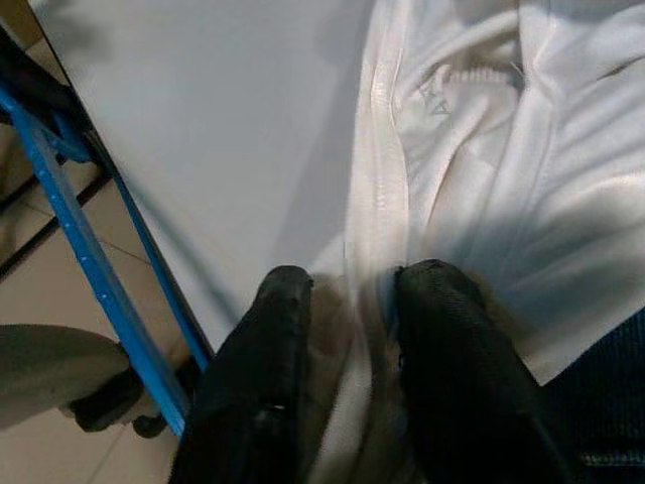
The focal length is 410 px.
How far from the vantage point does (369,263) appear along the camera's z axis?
103mm

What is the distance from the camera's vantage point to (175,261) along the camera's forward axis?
0.144 meters

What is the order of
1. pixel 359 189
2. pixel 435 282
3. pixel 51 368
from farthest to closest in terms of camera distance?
pixel 51 368 > pixel 359 189 > pixel 435 282

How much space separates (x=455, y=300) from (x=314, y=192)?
0.256 feet

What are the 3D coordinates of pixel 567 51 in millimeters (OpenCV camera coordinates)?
(77, -58, 127)

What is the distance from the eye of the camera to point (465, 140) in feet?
0.394

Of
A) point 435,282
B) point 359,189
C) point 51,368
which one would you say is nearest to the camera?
point 435,282

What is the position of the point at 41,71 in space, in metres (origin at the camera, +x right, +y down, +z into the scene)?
(-0.122, -0.072, 0.178)

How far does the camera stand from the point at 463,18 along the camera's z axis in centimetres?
14.3

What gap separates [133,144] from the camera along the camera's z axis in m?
0.172

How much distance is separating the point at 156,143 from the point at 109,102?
0.036 m

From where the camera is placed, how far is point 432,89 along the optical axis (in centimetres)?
14.3

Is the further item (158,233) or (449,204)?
(158,233)

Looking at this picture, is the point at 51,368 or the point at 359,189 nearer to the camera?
the point at 359,189

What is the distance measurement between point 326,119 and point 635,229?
4.19 inches

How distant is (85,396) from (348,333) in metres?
0.477

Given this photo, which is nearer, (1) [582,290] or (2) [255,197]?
(1) [582,290]

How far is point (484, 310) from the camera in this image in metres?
0.075

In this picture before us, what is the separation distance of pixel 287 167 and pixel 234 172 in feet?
0.072

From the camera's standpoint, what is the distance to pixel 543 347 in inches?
3.35

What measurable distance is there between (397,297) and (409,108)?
0.078 m

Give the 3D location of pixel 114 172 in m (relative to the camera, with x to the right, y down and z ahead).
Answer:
(-0.085, -0.026, 0.167)

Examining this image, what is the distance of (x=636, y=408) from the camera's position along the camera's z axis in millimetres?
86
